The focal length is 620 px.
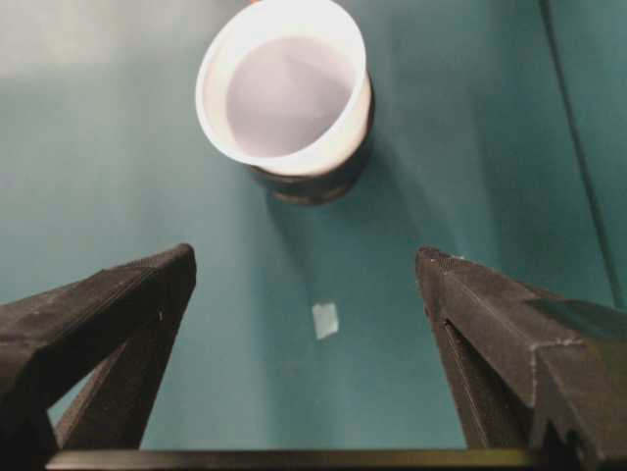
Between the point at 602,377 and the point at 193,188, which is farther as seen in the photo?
the point at 193,188

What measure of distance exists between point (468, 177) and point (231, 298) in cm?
14.4

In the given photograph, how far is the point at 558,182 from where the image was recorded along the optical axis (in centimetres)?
33.0

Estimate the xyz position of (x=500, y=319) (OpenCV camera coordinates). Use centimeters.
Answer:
(2.2, 0.7, 7.8)

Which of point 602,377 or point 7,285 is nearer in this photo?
point 602,377

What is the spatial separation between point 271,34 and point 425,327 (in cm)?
16.5

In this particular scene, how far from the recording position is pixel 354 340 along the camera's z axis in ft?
1.065

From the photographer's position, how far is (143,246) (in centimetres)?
34.0

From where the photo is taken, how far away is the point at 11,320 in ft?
0.237

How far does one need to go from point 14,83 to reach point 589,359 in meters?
0.382

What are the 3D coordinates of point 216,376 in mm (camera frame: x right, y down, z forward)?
(-59, 60, 326)

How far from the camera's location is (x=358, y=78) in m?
0.247

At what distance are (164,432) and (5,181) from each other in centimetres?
17.2

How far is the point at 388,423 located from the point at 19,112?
276mm

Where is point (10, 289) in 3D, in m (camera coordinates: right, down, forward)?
(-0.178, 0.014, 0.342)

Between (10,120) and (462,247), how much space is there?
271mm

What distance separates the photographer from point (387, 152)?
339 mm

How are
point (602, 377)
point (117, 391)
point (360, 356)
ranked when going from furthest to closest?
point (360, 356)
point (117, 391)
point (602, 377)

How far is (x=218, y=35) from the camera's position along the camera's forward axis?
0.889 feet

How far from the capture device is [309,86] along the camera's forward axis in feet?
0.989

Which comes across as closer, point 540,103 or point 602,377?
point 602,377

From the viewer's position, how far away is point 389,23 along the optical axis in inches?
13.74

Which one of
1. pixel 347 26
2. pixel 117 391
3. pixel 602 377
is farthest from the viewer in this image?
pixel 347 26
